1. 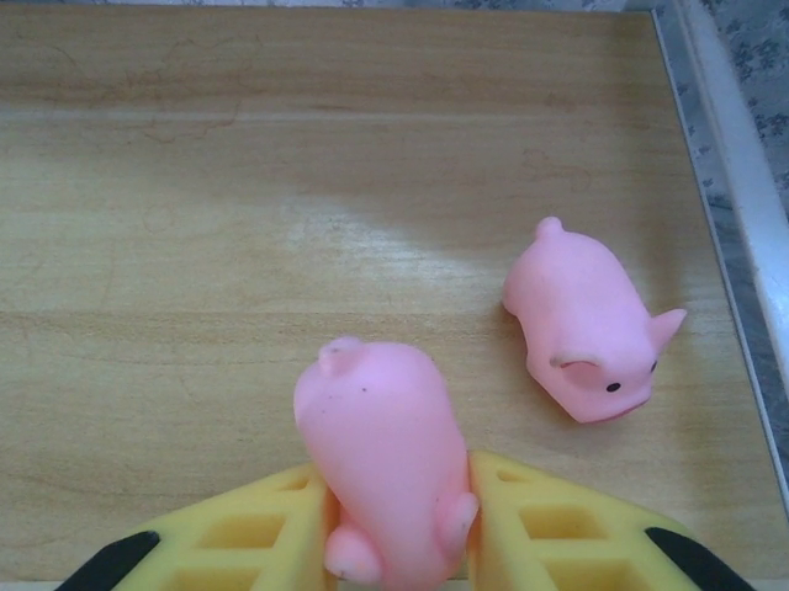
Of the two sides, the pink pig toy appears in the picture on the right.
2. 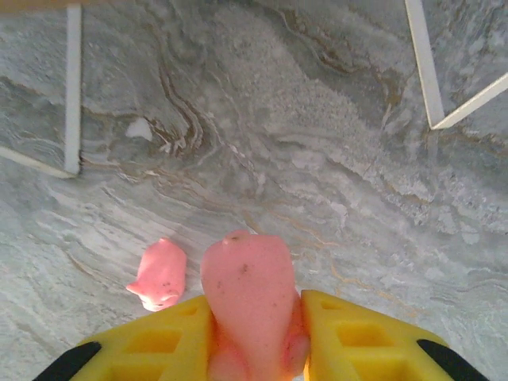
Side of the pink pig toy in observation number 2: left.
